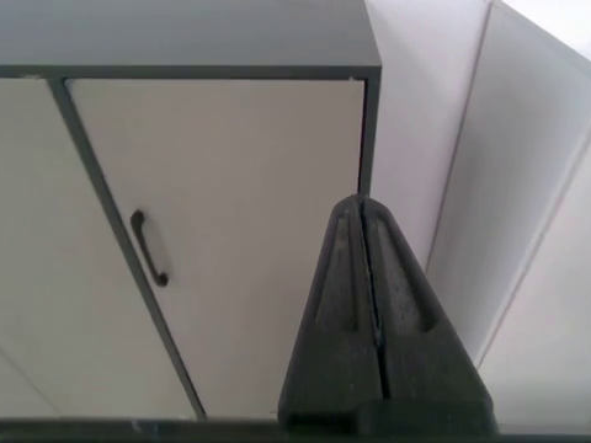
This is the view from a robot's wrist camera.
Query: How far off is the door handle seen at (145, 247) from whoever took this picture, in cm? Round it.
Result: 35 cm
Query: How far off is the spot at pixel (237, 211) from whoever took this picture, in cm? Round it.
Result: 33 cm
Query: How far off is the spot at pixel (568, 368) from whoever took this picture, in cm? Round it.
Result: 45 cm
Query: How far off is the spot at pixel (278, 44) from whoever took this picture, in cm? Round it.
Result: 30 cm
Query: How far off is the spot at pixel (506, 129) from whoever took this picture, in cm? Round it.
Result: 38 cm
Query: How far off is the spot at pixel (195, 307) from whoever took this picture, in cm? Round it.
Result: 41 cm
